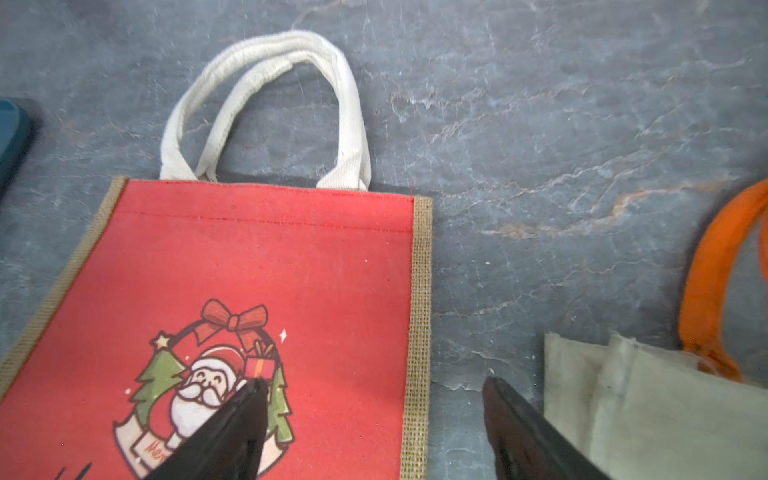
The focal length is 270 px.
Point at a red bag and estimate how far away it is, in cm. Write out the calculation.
Pixel: (217, 285)
Opposite edges: (74, 255), (430, 255)
Size in pixels = 430 - 74 = 356 px
True size ≈ 25.7 cm
Depth = focal length * true size / size in pixels = 270 * 25.7 / 356 = 19.5 cm
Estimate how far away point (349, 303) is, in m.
0.18
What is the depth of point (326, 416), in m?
0.15
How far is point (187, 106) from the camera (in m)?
0.21
